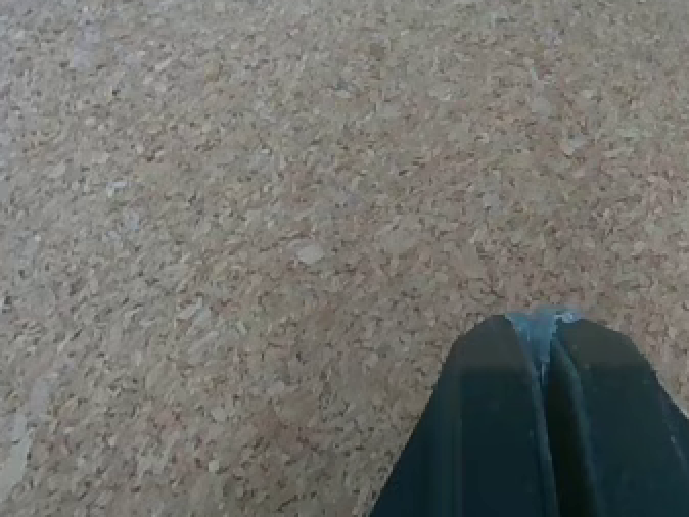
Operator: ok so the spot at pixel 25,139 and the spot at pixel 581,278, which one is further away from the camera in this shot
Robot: spot at pixel 25,139
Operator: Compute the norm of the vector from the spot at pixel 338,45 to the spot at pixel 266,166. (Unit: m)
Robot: 0.029
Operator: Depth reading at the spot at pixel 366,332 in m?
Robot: 0.110
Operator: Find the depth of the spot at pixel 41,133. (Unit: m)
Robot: 0.139
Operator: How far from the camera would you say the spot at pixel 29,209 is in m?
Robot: 0.130
